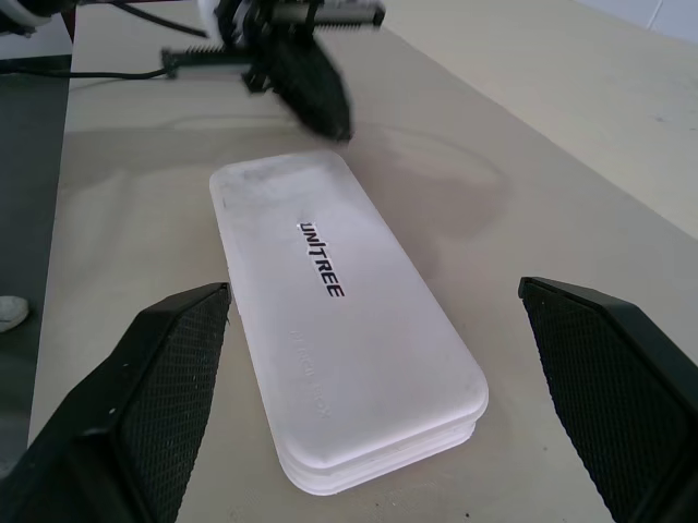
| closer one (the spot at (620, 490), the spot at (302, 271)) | the spot at (620, 490) |
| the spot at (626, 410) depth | 65 millimetres |
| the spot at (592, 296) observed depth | 79 millimetres |
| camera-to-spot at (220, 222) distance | 247 millimetres |
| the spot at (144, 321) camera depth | 74 millimetres |
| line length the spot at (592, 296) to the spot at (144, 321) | 81 millimetres |
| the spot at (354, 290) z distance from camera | 210 millimetres |
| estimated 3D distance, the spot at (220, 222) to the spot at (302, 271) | 65 millimetres |
